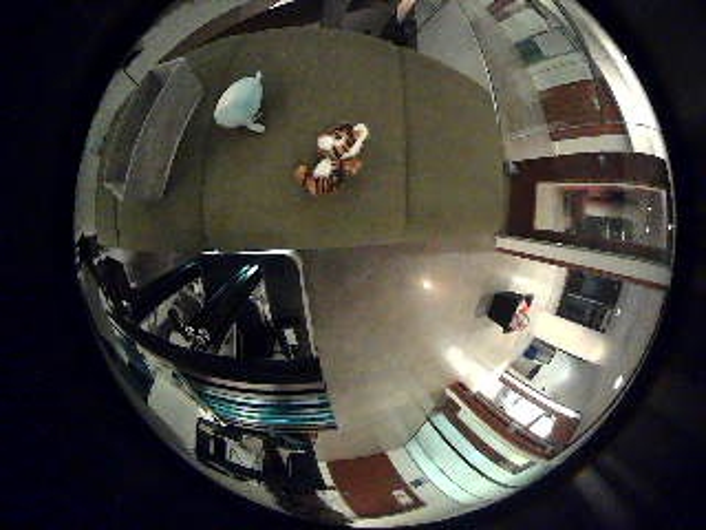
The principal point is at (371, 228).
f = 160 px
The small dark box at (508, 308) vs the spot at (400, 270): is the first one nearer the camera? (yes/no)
No.
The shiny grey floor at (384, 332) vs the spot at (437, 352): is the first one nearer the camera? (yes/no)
Yes.
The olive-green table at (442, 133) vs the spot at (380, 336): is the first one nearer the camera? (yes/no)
Yes.
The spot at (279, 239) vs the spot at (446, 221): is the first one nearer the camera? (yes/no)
Yes.
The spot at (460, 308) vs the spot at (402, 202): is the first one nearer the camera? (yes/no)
No.
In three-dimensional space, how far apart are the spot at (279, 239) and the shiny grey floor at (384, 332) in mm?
1019mm.
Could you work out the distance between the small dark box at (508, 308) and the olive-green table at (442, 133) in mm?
1773mm.
